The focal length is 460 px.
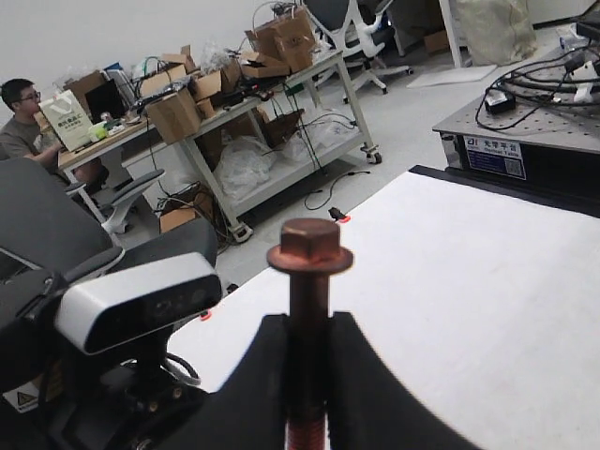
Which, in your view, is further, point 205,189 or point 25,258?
point 205,189

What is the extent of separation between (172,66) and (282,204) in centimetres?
108.6

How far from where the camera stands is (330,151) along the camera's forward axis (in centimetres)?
250.5

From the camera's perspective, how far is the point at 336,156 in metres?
2.528

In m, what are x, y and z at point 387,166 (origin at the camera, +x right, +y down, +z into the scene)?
(0.435, -0.197, 2.433)

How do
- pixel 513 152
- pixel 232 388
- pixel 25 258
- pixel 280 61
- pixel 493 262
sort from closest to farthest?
pixel 232 388, pixel 493 262, pixel 513 152, pixel 25 258, pixel 280 61

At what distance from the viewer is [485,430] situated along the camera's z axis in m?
0.419

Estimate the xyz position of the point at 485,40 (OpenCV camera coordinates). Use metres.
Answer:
(1.120, -1.015, 2.888)

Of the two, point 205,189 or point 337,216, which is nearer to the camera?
point 337,216

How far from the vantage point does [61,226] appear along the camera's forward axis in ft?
5.191

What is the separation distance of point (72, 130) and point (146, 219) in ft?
2.388

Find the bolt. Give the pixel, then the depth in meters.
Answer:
[309, 281], 0.096 meters

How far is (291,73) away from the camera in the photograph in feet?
7.735

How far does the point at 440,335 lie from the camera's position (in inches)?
20.84

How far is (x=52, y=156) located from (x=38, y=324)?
3116 mm

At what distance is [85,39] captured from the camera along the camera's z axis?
334.8cm

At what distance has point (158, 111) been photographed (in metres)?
2.096

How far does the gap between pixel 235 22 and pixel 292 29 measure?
1.506 meters
